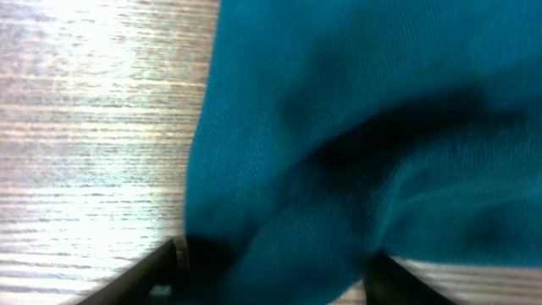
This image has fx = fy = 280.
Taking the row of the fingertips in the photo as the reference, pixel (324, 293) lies below it.
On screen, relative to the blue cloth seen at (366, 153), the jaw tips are lower.
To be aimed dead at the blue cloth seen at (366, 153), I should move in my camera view up.
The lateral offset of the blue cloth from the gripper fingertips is 3 centimeters to the right.
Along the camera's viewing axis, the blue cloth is 10 centimeters out.
